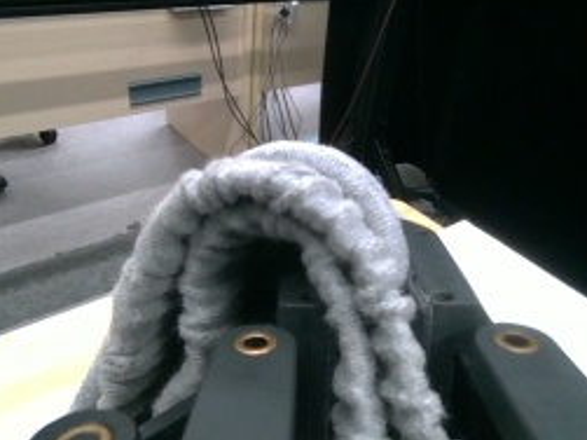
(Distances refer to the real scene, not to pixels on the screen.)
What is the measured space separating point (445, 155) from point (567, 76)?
17.19 inches

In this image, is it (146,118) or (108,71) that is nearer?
(108,71)

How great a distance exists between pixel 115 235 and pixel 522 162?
44.36 inches

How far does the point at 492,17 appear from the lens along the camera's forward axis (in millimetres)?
1295

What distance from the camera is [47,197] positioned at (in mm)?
1571

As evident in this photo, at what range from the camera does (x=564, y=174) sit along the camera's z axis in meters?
1.200

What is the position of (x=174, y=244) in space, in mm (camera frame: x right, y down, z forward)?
(-20, 4, 84)

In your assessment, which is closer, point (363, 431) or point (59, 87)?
point (363, 431)

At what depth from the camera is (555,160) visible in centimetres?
121.4

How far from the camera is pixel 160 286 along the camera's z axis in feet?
0.284

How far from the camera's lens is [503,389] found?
6.2 cm

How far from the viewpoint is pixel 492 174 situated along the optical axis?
139.7cm

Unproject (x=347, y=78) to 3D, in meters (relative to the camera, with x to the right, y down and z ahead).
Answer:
(0.148, -0.388, 1.398)

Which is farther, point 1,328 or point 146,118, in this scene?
point 146,118

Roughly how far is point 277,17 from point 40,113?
68.9 centimetres

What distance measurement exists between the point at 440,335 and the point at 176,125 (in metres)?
2.032

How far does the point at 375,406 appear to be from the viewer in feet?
0.241

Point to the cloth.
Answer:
(375, 232)
